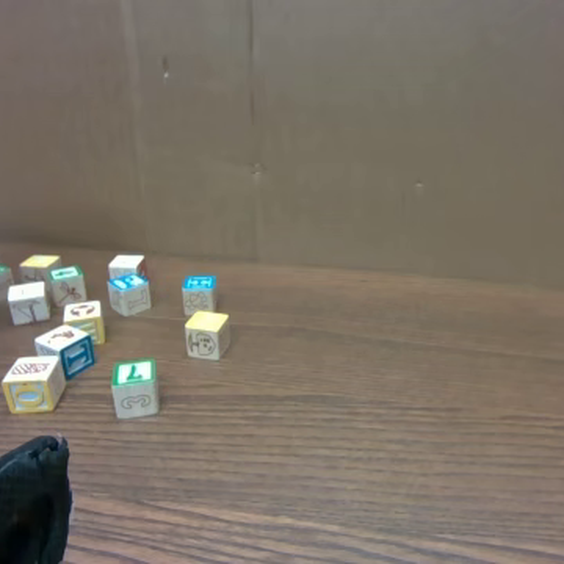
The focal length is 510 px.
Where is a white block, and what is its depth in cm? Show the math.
Location: (25, 295)
Edges: (24, 283), (32, 322)
Span in the image = √((32 - 24)² + (322 - 283)²) = 40 px
True span ≈ 3.8 cm
Depth = focal length × true span / span in the image = 510 × 3.8 / 40 = 48.5 cm
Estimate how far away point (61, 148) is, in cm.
61.8
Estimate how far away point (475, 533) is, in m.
0.299
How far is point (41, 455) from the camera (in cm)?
8.6
